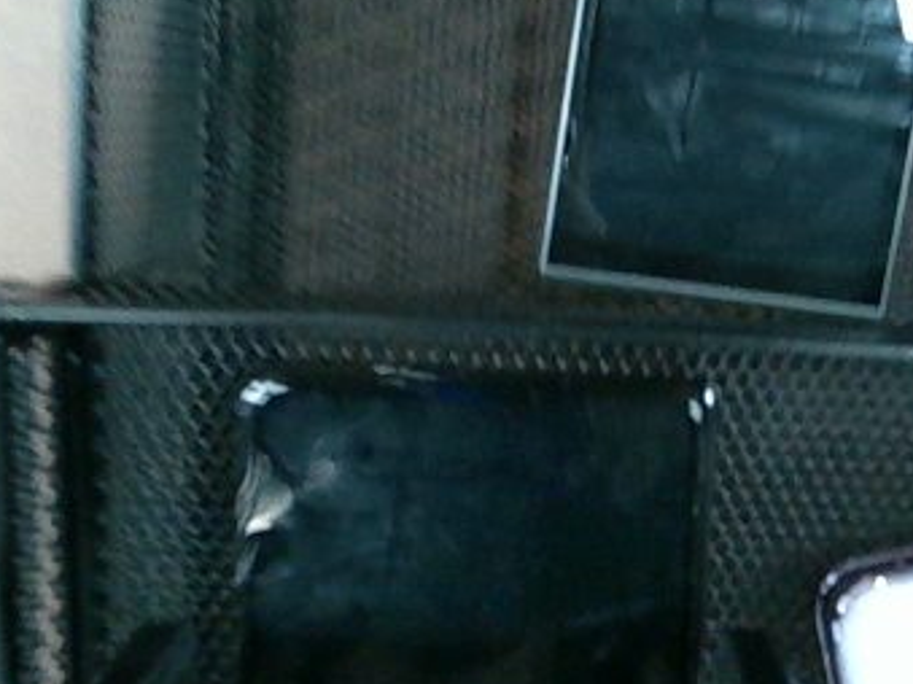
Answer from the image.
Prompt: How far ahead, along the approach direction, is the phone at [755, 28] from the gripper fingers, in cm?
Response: 5.4 cm

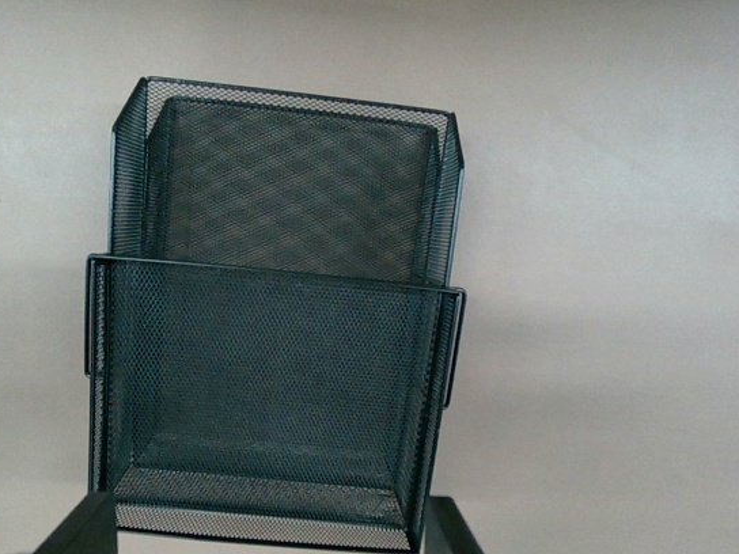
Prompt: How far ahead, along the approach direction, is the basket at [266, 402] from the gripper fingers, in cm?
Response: 34.3 cm

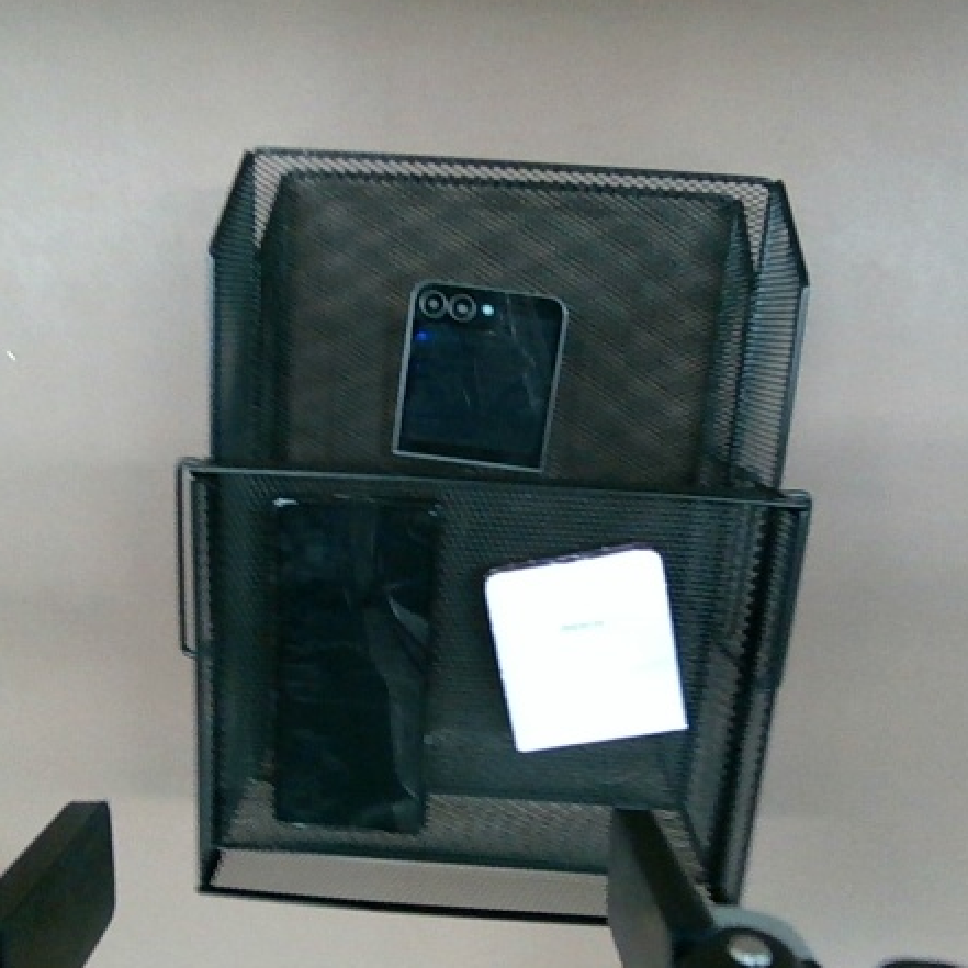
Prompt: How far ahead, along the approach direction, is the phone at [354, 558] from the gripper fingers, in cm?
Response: 22.1 cm

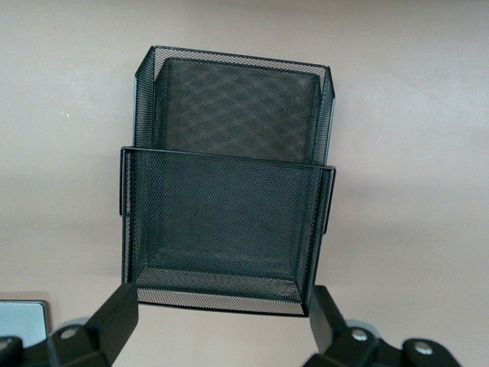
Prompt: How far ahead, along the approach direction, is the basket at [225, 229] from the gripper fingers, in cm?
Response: 34.1 cm

